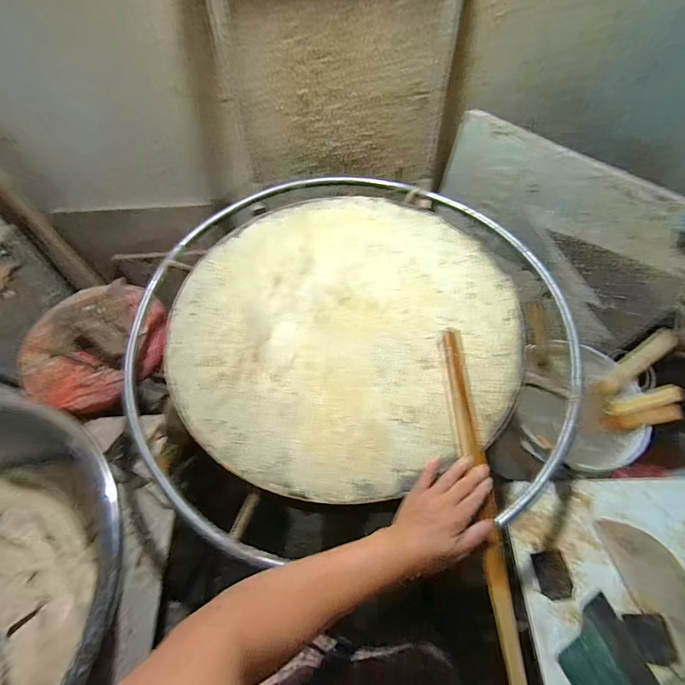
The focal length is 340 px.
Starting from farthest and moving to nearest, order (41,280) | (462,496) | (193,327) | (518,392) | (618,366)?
(41,280)
(618,366)
(193,327)
(518,392)
(462,496)

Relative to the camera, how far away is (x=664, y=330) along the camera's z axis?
69.7cm

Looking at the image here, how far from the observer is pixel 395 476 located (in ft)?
1.612

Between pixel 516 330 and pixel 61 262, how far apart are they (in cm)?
125.9

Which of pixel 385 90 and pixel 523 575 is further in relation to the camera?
pixel 385 90

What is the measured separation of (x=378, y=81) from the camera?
2.534 feet

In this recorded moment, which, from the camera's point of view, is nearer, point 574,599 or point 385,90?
point 574,599

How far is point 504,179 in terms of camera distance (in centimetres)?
81.8

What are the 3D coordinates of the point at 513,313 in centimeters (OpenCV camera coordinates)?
(31.0, -5.3, 61.7)

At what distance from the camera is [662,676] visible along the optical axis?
1.692ft

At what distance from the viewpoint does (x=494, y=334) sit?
598 mm

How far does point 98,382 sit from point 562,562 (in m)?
0.970

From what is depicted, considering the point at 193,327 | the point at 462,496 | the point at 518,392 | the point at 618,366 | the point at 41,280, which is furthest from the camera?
the point at 41,280

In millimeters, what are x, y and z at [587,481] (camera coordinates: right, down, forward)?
(474, 269, 659)

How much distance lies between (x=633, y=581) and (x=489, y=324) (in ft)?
1.603

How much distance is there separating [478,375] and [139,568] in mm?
692

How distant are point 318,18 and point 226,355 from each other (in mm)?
694

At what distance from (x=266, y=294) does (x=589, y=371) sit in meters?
0.738

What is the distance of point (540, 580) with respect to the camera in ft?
1.903

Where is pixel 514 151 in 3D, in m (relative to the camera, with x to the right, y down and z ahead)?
(0.387, -0.431, 0.769)

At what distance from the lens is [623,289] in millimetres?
791

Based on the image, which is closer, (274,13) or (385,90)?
(274,13)

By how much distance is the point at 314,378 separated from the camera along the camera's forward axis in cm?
56.9
